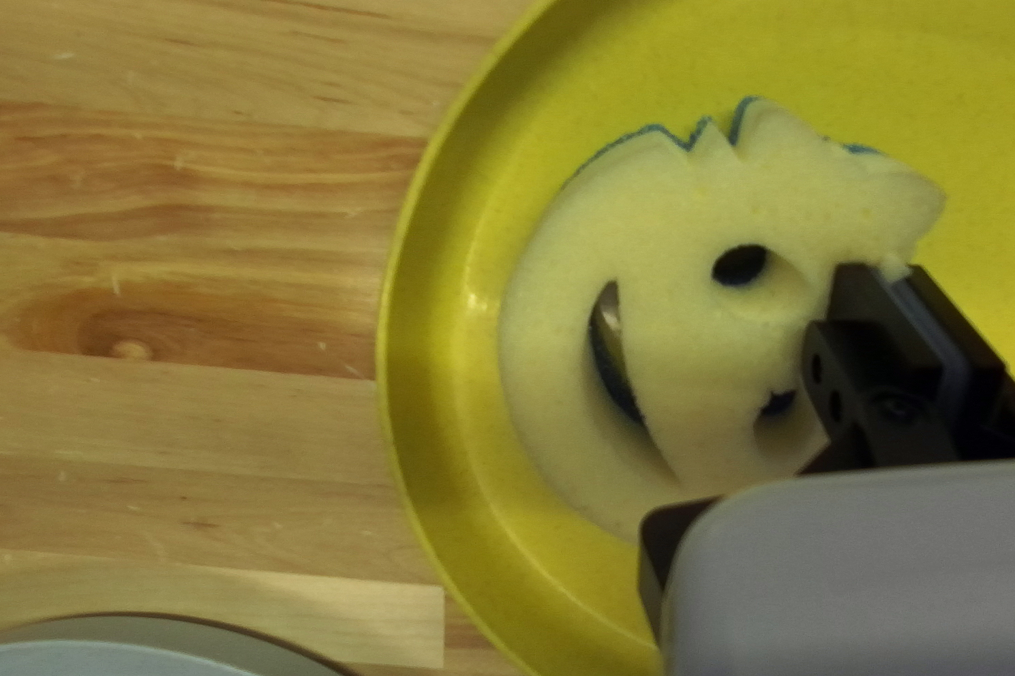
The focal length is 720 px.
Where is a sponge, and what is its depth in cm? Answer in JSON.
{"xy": [698, 232], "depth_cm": 15.3}
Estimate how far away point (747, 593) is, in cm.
6.7
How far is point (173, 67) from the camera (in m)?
0.18
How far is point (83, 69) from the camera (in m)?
0.18
